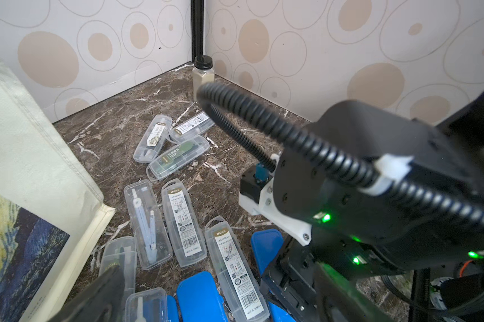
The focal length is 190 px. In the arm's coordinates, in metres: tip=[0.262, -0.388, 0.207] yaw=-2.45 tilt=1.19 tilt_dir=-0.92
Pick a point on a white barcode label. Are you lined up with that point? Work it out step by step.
White barcode label: at (241, 281)
Going straight down, the gripper lands at: (205, 314)
Offset right in the picture ~ 0.047 m
Offset up in the picture ~ 0.033 m
Picture right, in the arm's axes = (cos(yaw), sin(yaw)) = (cos(-2.45), sin(-2.45)) = (-0.770, -0.638)
Picture up, in the arm's axes = (-sin(yaw), cos(yaw)) = (0.638, -0.770)
Move = offset right * picture right + offset up * picture up = 0.047 * (-0.770, -0.638) + 0.033 * (0.638, -0.770) = (-0.015, -0.055) m
Target = tip + move = (0.262, -0.388) + (-0.015, -0.055) = (0.247, -0.443) m
Distance to move = sqrt((-0.015)**2 + (-0.055)**2) = 0.057 m
Lined up (within 0.02 m)? 0.057 >= 0.02, so no
